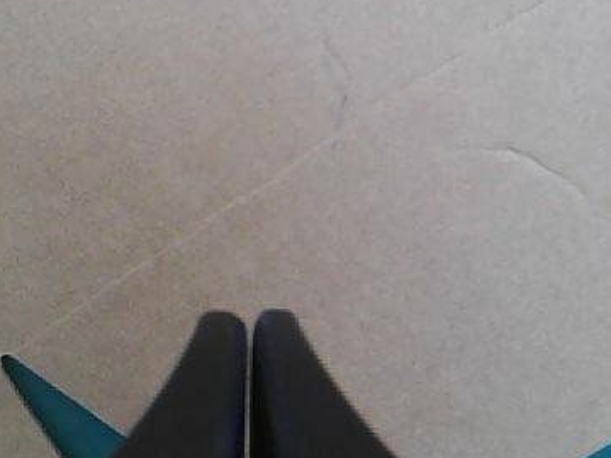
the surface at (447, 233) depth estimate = 19.9cm.
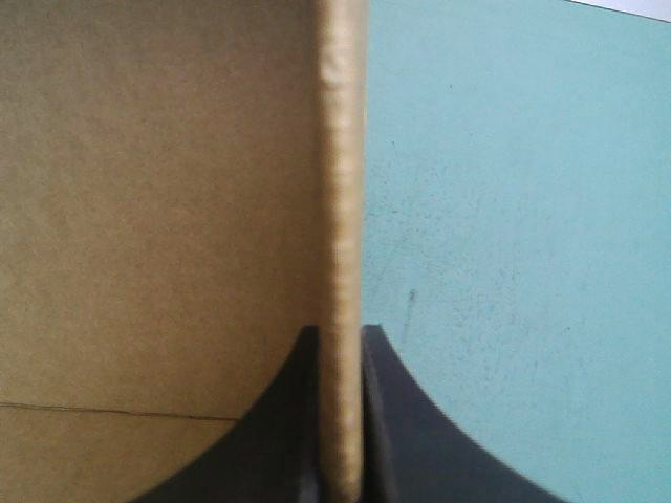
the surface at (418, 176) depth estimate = 47.4cm.
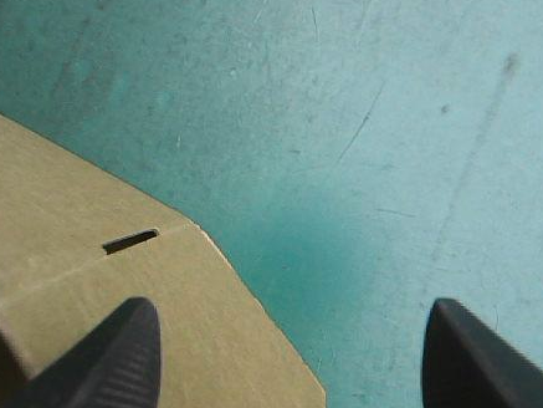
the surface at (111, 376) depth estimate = 9.4cm.
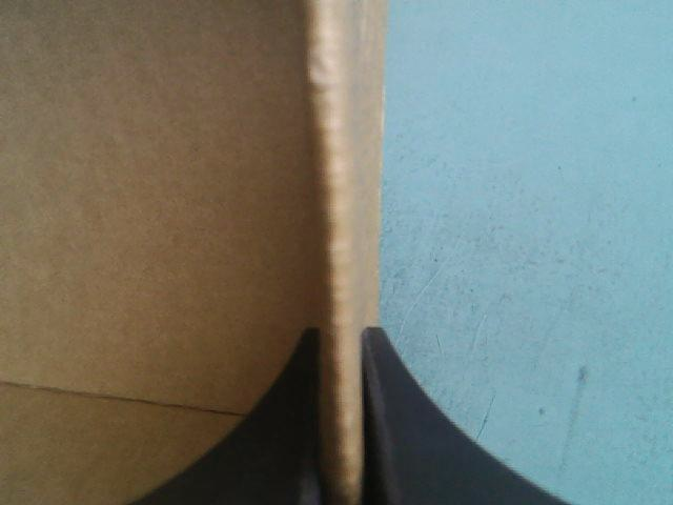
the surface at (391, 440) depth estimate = 7.5cm.
